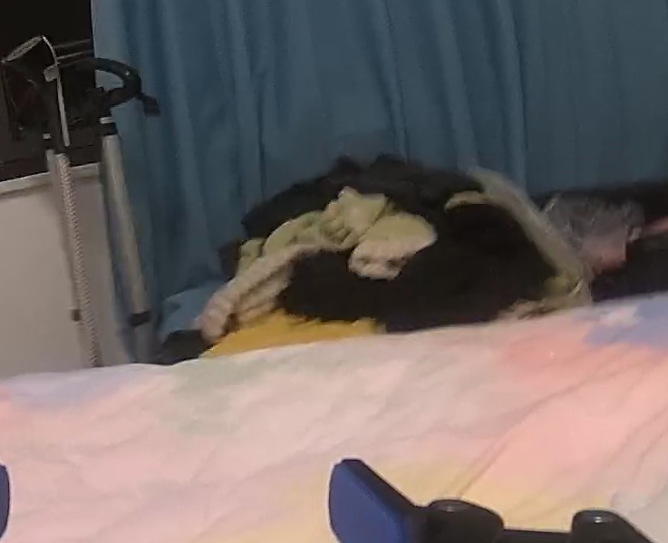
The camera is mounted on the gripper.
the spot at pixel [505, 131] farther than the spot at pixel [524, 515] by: 129 cm
